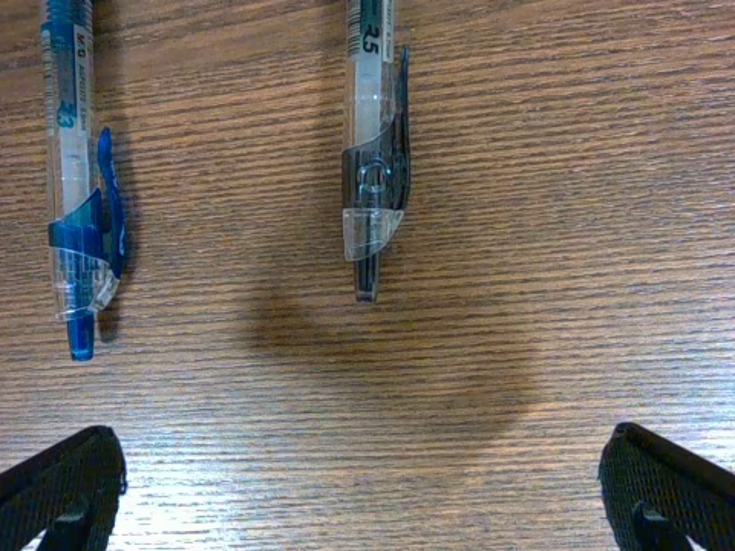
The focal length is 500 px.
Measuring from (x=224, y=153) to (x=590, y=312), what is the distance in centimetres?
9.2

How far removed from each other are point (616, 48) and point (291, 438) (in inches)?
4.55

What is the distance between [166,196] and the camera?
0.12m

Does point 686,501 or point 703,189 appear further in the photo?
point 703,189

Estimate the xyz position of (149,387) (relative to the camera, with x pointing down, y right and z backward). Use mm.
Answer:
(28, -55, -125)

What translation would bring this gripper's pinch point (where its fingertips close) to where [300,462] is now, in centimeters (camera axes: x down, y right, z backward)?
(1.2, -1.6, -2.6)

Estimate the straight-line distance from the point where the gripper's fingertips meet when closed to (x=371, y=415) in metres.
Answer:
0.02

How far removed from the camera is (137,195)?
0.12 metres

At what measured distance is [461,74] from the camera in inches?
4.37

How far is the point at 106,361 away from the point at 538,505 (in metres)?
0.11

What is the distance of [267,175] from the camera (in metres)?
0.12

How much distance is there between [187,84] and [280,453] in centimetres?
9.2

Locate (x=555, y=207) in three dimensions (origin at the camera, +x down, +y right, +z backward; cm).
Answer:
(-1.5, 4.2, -11.0)

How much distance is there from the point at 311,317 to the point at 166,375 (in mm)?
41

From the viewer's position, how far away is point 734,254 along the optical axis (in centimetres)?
10.6

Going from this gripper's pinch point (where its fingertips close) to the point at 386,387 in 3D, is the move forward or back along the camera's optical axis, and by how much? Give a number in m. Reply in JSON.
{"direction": "forward", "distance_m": 0.022}

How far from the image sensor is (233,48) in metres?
0.12

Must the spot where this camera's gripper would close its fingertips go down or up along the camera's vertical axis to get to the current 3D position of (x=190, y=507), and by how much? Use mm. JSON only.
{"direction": "down", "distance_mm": 25}

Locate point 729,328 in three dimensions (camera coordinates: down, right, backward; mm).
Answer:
(12, 79, -107)

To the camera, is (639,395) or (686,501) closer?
(686,501)

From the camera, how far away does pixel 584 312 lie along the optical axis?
0.363 feet

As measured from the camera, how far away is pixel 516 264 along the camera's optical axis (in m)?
0.11

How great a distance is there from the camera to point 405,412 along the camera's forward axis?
117 millimetres

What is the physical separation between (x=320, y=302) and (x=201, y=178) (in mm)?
42

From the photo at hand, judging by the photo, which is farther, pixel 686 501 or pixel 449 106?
pixel 449 106
